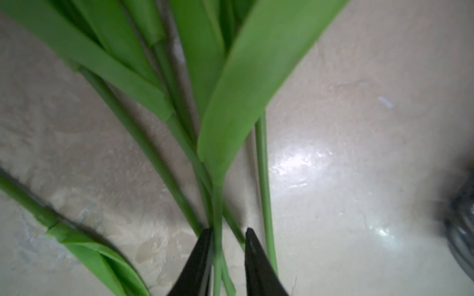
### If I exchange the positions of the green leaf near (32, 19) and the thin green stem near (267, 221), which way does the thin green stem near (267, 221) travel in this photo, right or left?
Left

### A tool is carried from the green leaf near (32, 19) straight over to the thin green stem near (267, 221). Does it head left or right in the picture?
Right

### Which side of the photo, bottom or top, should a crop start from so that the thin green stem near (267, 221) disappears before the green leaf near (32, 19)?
Bottom

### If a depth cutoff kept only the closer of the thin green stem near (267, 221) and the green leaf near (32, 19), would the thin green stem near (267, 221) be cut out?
Yes

